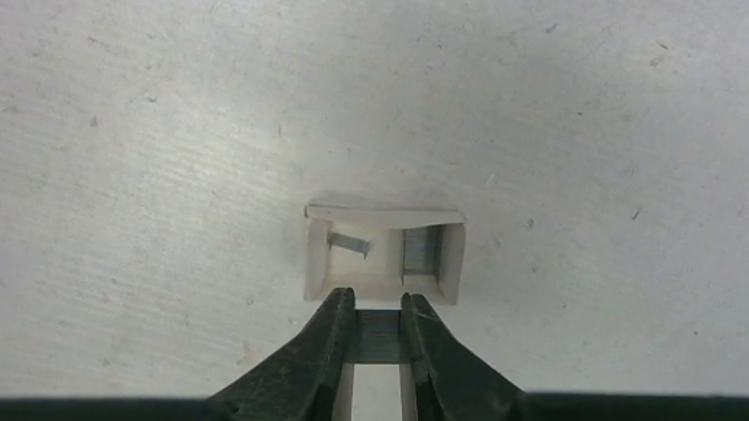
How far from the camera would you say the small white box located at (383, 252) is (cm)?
19.9 centimetres
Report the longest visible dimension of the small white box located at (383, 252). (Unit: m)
0.054 metres
